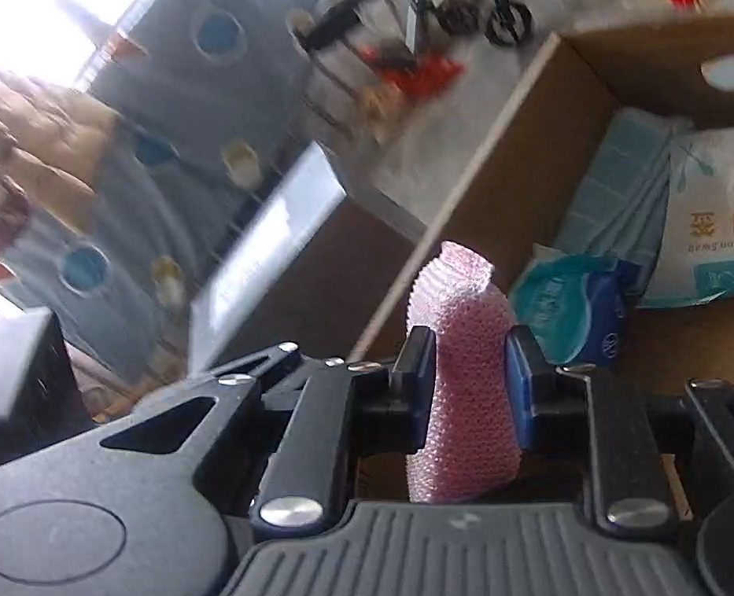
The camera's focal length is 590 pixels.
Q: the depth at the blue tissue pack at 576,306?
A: 376mm.
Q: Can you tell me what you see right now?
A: My gripper is holding a textured object beside an open box with some packets in it, with patterned fabric and a cluttered floor beyond.
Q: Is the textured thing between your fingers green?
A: No, it's pink.
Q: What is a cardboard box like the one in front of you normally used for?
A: It is used for storing or carrying things.
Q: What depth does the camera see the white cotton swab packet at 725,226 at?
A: 324mm.
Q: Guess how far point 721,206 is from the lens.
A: 329mm.
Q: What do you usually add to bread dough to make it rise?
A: Yeast.
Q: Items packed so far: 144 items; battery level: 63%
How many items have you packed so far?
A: 144 items.
